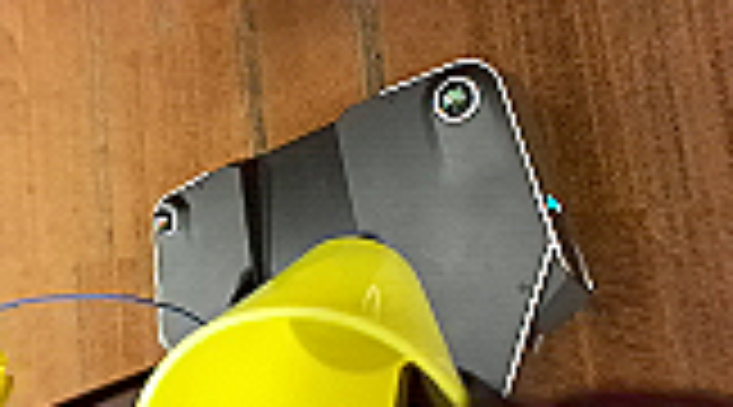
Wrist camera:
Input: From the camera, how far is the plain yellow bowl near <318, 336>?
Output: About 171 millimetres
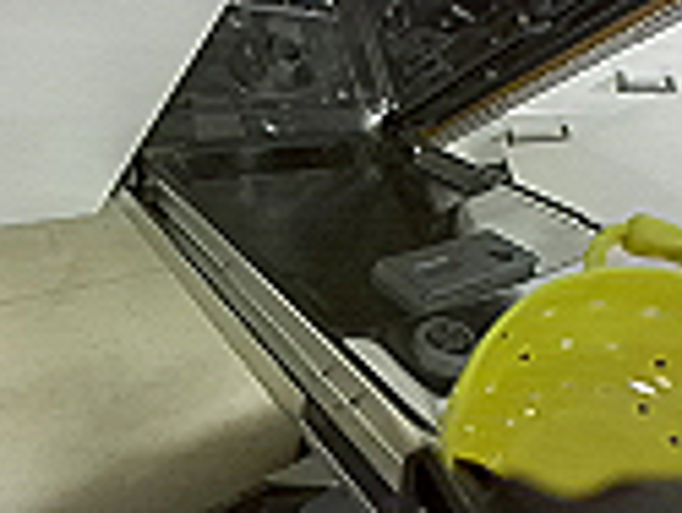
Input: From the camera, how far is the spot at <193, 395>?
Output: About 932 millimetres
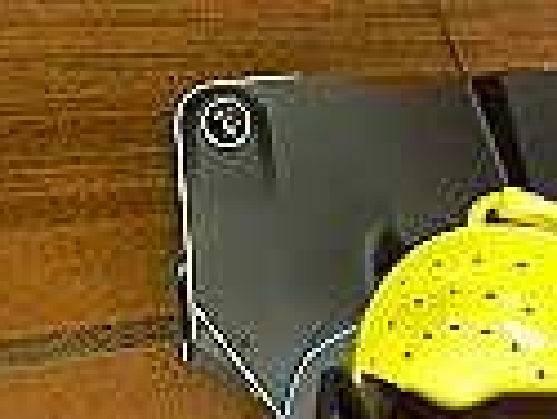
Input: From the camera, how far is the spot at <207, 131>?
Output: About 444 millimetres
